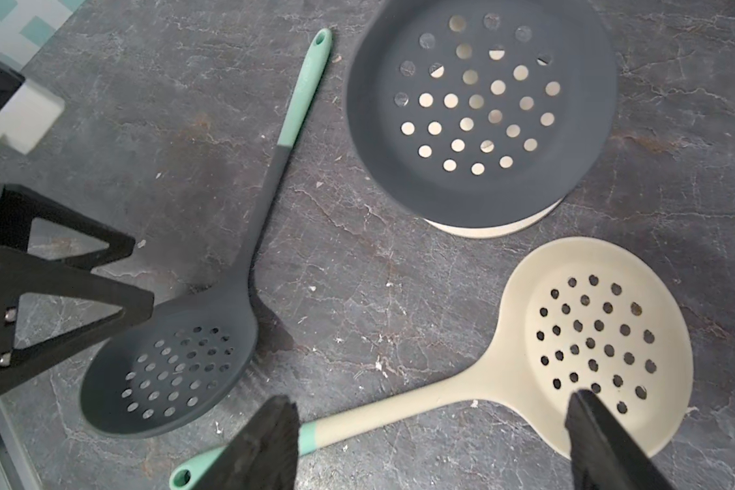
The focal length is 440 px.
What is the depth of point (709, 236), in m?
0.26
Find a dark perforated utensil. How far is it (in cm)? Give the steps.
Location: (484, 66)
Edges: (378, 13), (600, 22)
Apparent size = √((600 − 378)² + (22 − 13)²) = 222 px
Real size ≈ 8.6 cm
Depth = focal length × real size ÷ apparent size = 440 × 8.6 ÷ 222 = 17.0 cm
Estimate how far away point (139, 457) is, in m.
0.30
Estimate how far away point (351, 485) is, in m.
0.26
